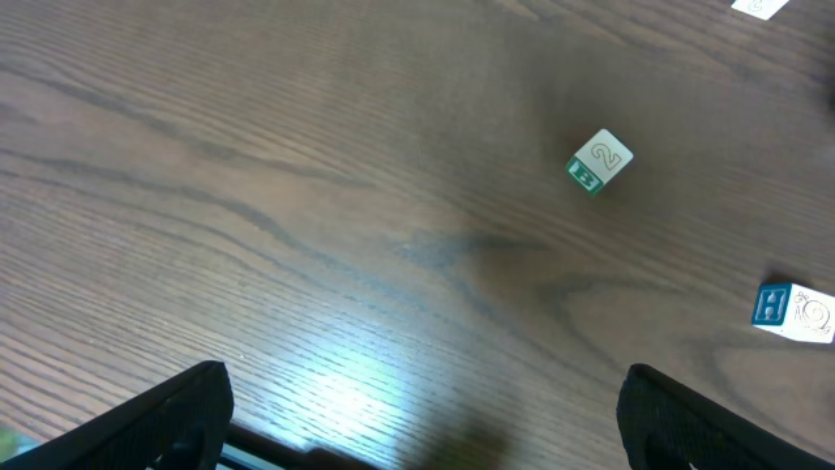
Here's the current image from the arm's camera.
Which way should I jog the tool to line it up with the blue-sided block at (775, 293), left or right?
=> Relative to my fingers, the blue-sided block at (775, 293) is on my right.
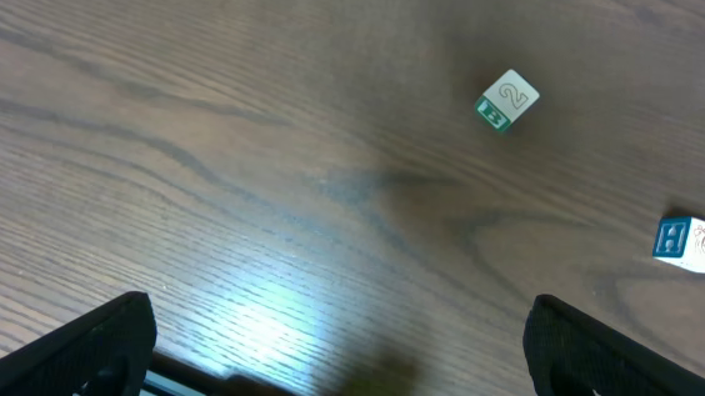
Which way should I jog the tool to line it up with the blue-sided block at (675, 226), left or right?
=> Relative to my fingers, the blue-sided block at (675, 226) is on my right.
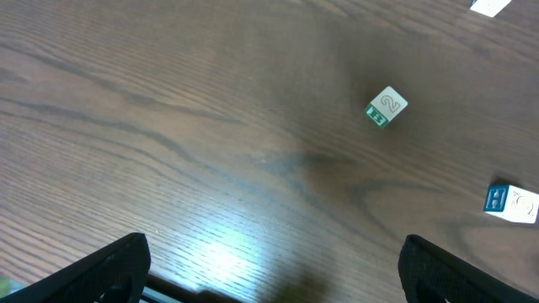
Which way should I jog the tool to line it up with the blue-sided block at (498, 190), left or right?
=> Relative to my fingers, the blue-sided block at (498, 190) is on my right.
